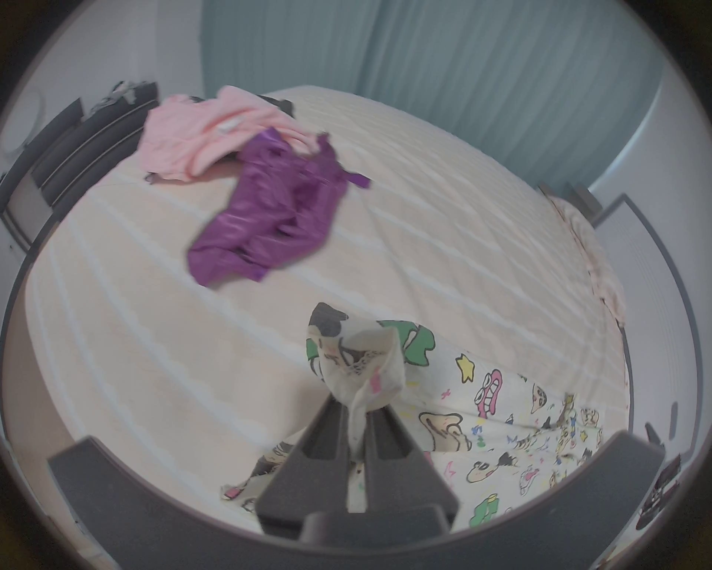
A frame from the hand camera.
Find which of point (531, 296) and point (368, 127) lies farther from the camera. Point (368, 127).
What depth would a depth sensor at the camera report for point (511, 360)? About 20.3 cm.
How much distance separates the camera from point (385, 168)? About 34.3 cm.
